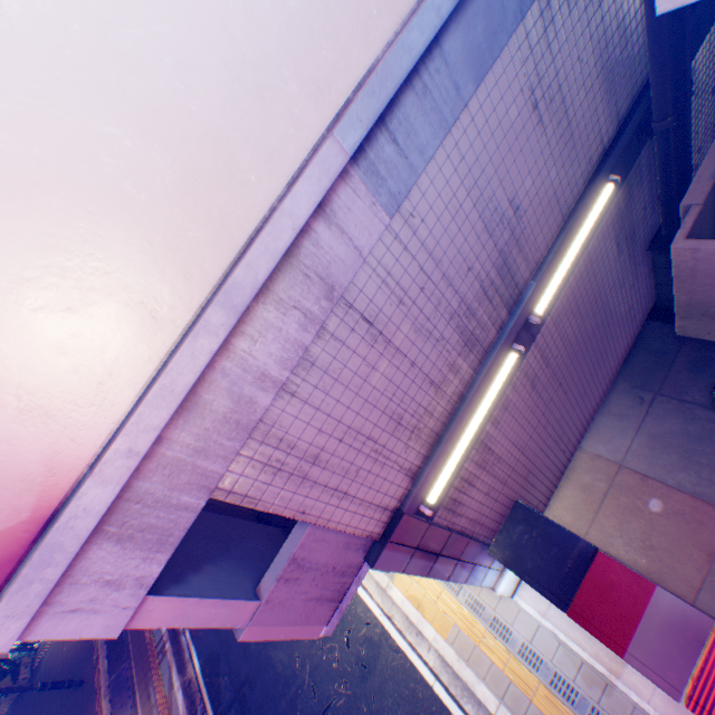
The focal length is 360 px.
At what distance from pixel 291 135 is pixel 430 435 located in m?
3.08

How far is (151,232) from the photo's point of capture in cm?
191

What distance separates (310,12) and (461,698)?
31.1 ft

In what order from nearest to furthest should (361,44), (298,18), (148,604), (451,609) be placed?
(298,18) → (361,44) → (148,604) → (451,609)

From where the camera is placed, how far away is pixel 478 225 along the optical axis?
3480 millimetres

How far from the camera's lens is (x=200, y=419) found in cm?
232

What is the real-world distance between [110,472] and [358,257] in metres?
2.10

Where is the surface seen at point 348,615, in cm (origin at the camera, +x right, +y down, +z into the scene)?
(-22, 608, 845)

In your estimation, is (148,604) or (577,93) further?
(577,93)

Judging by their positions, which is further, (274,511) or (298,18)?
(274,511)

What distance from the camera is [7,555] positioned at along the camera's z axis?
191 cm

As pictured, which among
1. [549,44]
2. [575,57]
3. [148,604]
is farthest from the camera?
[575,57]

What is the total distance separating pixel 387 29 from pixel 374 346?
2213 mm

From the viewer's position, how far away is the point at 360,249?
271 centimetres

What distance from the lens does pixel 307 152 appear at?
2.29 metres

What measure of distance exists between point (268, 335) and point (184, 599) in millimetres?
2118

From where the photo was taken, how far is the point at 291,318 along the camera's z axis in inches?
99.1

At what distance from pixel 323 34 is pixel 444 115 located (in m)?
1.13

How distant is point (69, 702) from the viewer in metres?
12.6

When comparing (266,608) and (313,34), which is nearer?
(313,34)

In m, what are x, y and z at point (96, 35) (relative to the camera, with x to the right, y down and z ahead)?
(-1.16, -1.43, 1.59)

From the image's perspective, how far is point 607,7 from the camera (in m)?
3.78

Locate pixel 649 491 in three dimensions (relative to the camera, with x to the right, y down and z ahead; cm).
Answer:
(497, 227, 608)
